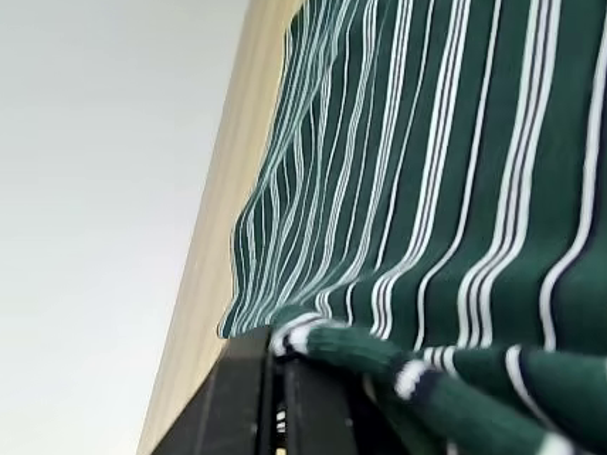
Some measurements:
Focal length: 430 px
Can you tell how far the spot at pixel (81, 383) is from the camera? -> Around 23.4in.
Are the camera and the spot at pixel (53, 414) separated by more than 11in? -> yep
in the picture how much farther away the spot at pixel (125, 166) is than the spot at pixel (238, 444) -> It's 24.7in farther away.
